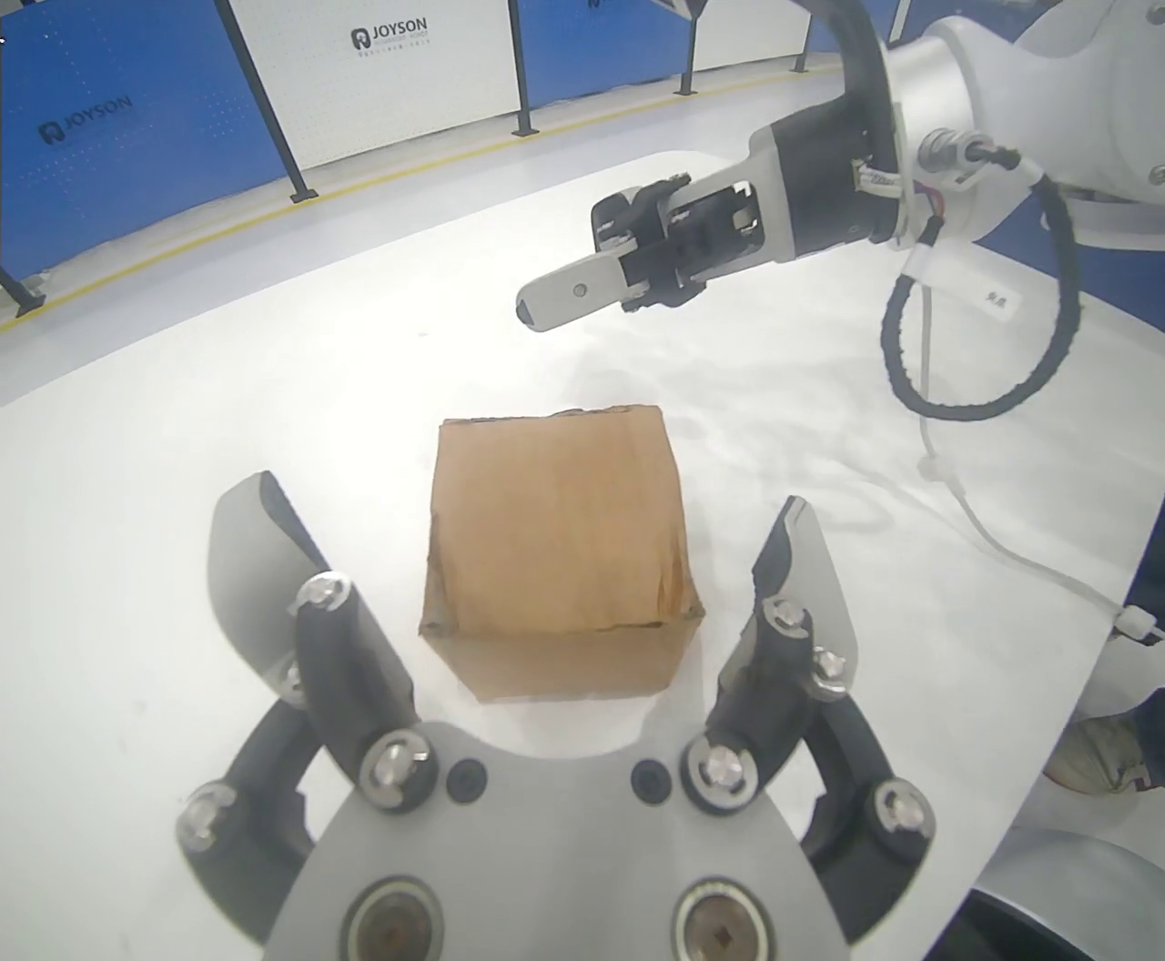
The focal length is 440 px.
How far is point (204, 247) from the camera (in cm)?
210.4
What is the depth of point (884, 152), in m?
0.145
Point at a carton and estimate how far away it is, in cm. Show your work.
Pixel: (555, 535)
Opposite edges: (427, 567), (687, 546)
Size in pixels = √((687 - 427)² + (567 - 546)²) = 261 px
Real size ≈ 7.6 cm
Distance = focal length · real size / size in pixels = 440 · 7.6 / 261 = 12.8 cm
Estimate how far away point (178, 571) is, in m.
0.225
